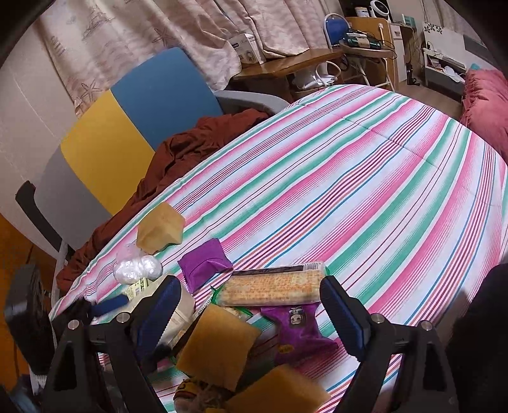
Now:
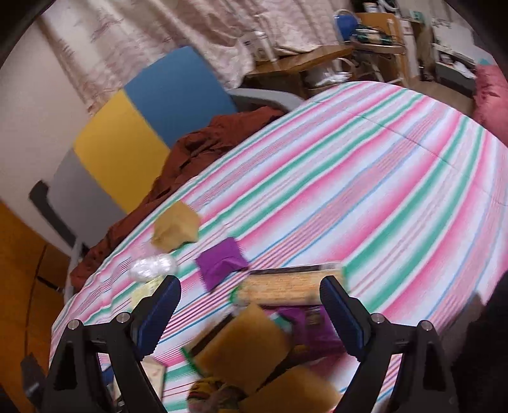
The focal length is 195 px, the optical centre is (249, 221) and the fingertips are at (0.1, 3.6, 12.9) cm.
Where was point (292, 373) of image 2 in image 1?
[278, 372]
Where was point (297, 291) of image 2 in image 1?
[281, 291]
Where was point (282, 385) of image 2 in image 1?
[268, 384]
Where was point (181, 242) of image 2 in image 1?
[165, 243]
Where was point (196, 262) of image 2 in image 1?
[179, 264]
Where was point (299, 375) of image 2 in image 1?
[285, 374]
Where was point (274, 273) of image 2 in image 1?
[257, 274]
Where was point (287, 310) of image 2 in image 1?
[270, 311]
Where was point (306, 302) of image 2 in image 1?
[289, 302]
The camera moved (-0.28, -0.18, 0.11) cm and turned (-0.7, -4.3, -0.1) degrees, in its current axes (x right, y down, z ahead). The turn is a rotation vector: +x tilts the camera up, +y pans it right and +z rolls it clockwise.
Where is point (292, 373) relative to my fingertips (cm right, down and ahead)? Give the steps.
Same point in image 1: (278, 372)
Lens distortion: too large to triangulate
Estimated depth: about 11.9 cm
Right of the camera: about 3.5 cm
Down from the camera: about 12.3 cm
Offset = (right, down, depth) - fingertips = (3.5, 12.3, 11.9) - (0.1, 3.6, 12.9) = (3.4, 8.7, -1.0) cm
Would the fingertips close on that exact spot? no
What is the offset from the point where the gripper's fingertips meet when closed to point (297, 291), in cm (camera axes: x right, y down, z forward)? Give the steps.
Same point in image 1: (281, 291)
Lens distortion: small
Without the rotation = (281, 291) rotated by (0.7, 4.3, 0.1) degrees = (296, 289)
Shift in y = 289 - 291 = -2 px, too small to triangulate
Estimated depth: about 15.5 cm
Right of the camera: about 4.1 cm
Down from the camera: about 5.9 cm
Offset = (right, down, depth) - fingertips = (4.1, 5.9, 15.5) - (0.1, 3.6, 12.9) = (4.0, 2.3, 2.6) cm
Would the fingertips close on that exact spot? no
